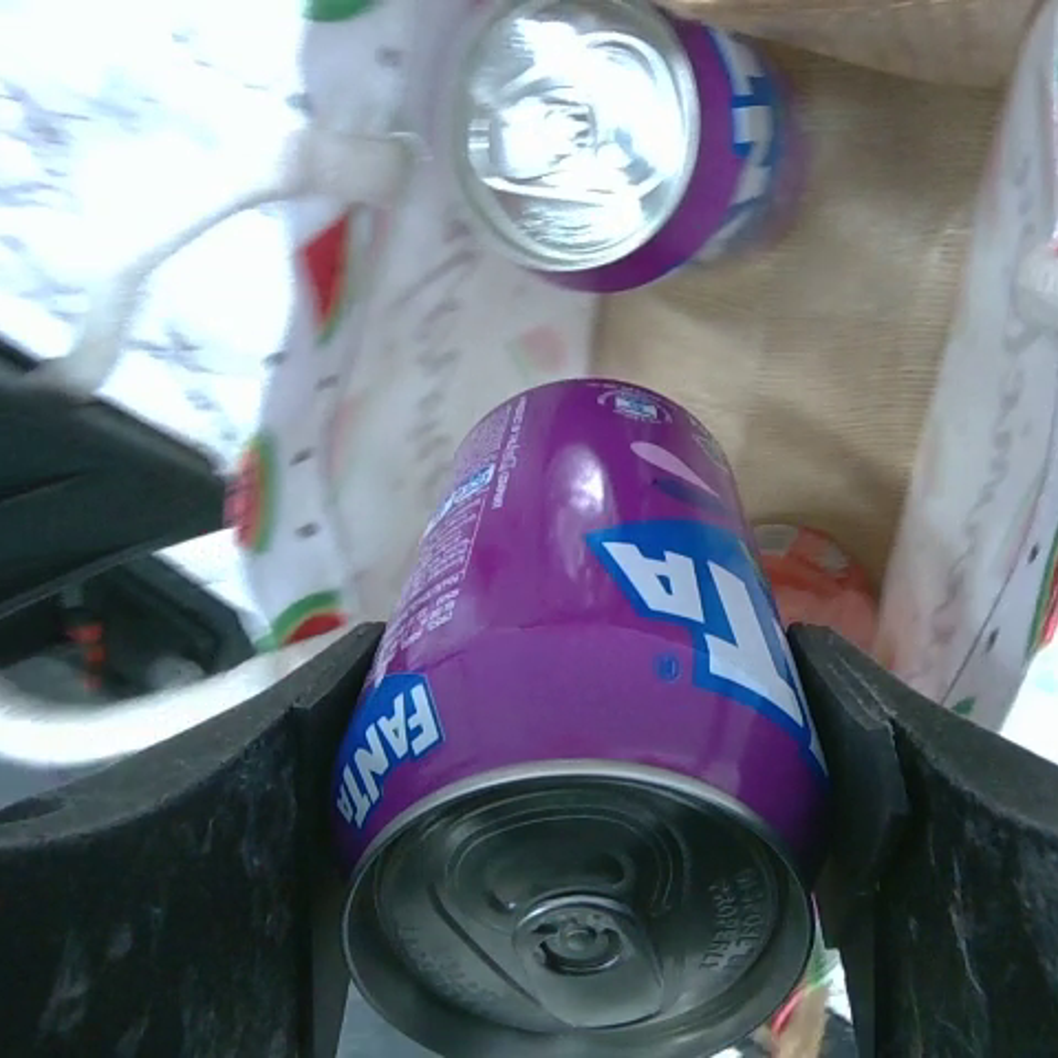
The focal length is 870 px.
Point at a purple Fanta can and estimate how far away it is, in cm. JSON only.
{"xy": [578, 792], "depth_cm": 9.3}
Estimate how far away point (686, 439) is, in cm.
16.4
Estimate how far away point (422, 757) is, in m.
0.095
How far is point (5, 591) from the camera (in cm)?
18.5
